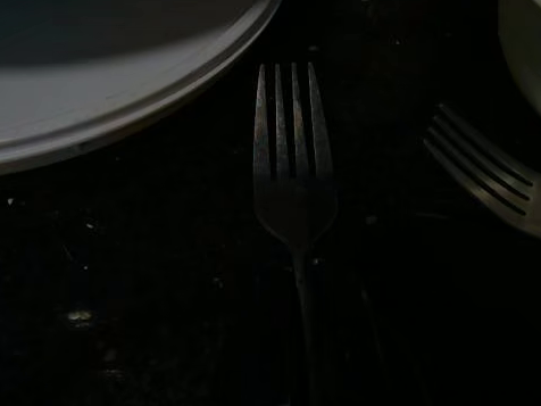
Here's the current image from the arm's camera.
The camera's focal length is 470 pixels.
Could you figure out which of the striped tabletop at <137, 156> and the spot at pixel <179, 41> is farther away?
The camera can't see the striped tabletop from here.

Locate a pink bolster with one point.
No pink bolster in view, so I can't say.

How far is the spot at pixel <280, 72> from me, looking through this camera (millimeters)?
In camera coordinates, the spot at pixel <280, 72> has a depth of 147 millimetres.

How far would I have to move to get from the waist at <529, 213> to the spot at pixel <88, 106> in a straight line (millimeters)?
I don't see any waist in this image.

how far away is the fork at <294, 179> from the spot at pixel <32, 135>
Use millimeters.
The 3D distance between the spot at pixel <32, 135> and the fork at <294, 179> comes to 72 millimetres.

